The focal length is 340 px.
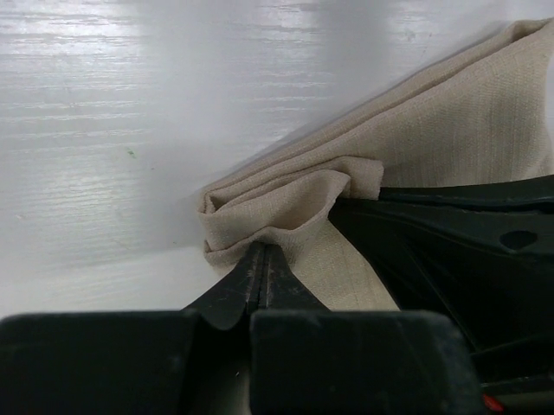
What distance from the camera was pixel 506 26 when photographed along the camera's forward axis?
14.3 centimetres

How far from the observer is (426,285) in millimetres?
130

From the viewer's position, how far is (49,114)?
4.62 inches

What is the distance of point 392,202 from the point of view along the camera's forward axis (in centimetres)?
13.3

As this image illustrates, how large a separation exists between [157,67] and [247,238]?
0.07m

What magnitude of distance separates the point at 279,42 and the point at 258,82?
0.052 ft

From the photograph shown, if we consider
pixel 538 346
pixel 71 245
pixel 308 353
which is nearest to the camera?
pixel 308 353

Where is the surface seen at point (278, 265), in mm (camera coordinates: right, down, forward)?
(0, 18, 112)

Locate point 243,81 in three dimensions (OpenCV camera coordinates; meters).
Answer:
(-0.014, -0.050, 0.128)

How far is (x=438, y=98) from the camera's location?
14.1cm

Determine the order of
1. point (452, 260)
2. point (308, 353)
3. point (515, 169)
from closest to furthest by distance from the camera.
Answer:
1. point (308, 353)
2. point (452, 260)
3. point (515, 169)

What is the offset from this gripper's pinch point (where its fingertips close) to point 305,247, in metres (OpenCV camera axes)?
(0.018, 0.000, 0.006)

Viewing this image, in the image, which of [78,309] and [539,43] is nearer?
[539,43]

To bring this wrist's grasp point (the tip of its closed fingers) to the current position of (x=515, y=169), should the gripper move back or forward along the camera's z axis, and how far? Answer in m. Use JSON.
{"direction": "forward", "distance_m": 0.021}

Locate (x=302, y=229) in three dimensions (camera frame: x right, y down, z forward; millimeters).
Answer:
(10, 7, 143)

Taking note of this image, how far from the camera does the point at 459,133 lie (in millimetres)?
154

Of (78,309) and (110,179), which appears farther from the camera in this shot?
(78,309)

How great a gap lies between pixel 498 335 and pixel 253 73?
12.4cm

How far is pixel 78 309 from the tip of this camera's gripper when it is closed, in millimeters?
94

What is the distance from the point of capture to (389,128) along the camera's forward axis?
143 mm

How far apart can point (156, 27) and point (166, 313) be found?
11.1 cm

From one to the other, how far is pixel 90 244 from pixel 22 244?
0.98 inches

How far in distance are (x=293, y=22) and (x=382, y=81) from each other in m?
0.04

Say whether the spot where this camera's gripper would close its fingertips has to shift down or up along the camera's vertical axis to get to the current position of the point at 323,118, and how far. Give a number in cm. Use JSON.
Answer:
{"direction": "up", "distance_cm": 5.6}

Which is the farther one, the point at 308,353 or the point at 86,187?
the point at 86,187

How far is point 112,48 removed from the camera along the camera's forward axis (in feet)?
0.37

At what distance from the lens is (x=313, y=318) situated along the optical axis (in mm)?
34
